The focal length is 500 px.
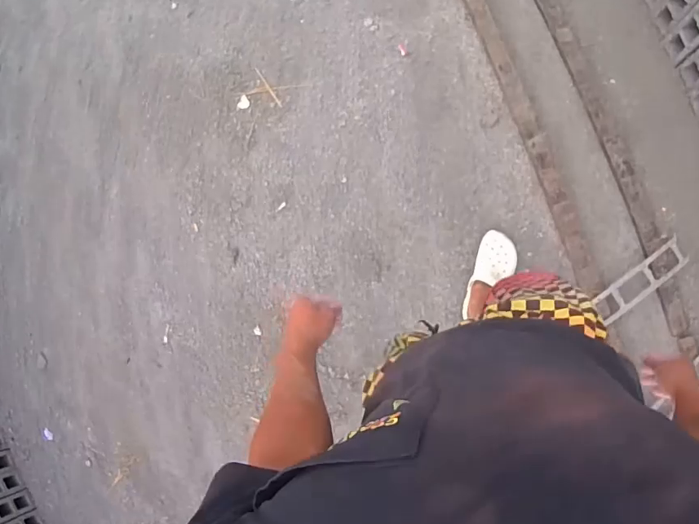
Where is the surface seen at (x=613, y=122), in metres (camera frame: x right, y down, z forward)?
(0.748, -0.396, 1.248)

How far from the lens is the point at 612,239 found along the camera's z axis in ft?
4.117

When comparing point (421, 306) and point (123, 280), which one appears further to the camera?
point (123, 280)

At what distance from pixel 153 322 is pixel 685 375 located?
4.981 ft

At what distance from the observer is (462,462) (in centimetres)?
22.5

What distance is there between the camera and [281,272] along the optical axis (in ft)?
4.914

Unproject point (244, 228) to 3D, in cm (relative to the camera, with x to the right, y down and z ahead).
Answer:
(-32.5, -9.8, 152.1)

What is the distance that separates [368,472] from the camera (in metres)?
0.239

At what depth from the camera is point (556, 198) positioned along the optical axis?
4.175 ft

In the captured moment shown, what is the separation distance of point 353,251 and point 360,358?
0.310 m

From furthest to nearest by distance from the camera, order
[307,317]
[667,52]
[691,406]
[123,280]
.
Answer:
[123,280], [667,52], [307,317], [691,406]

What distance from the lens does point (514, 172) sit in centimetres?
132.7

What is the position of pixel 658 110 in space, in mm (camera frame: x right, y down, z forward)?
(907, -446, 1233)

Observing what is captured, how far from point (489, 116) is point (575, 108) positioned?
25.5 centimetres

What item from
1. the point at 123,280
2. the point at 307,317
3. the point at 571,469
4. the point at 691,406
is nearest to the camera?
the point at 571,469

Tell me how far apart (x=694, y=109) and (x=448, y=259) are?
2.883 ft

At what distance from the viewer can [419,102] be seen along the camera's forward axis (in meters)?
1.403

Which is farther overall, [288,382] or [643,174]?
[643,174]

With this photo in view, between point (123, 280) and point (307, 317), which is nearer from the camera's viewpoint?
point (307, 317)

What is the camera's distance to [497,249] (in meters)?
1.302

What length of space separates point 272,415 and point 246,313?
1.022m

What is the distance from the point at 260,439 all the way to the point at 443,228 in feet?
3.259

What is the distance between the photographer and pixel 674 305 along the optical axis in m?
1.210
